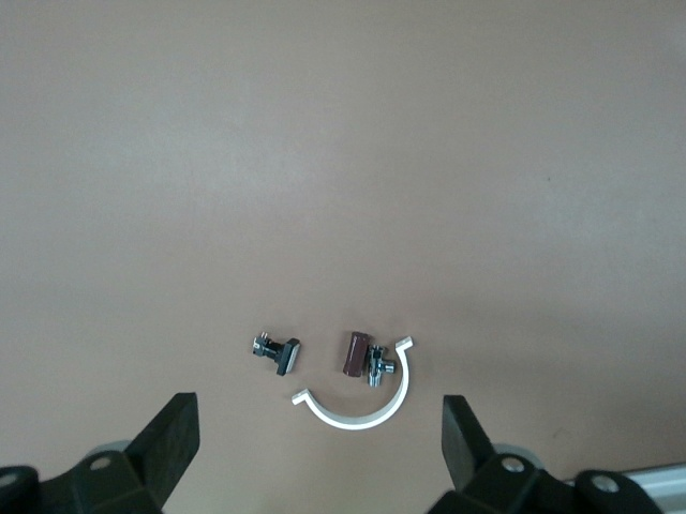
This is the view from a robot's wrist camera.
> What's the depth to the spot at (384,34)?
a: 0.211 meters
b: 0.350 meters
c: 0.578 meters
c
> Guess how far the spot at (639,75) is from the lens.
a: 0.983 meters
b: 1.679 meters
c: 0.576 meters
c
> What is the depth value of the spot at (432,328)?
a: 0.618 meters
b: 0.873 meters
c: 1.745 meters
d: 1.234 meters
a
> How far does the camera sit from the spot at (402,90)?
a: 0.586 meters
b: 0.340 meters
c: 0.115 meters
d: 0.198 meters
a
